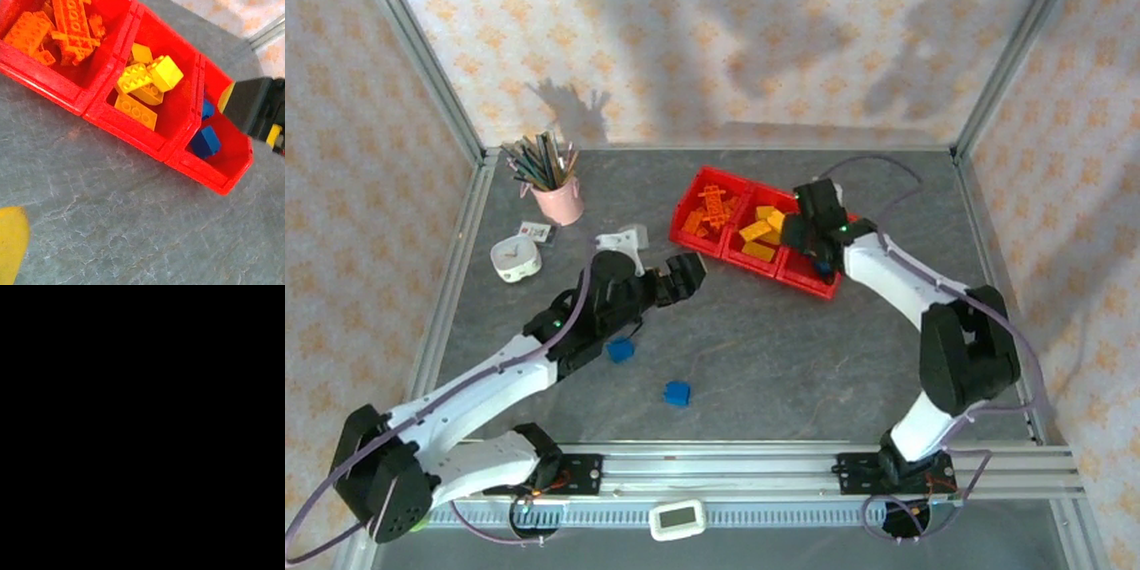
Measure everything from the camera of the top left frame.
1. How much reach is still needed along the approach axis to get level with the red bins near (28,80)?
~19.9cm.
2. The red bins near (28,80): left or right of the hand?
Left.
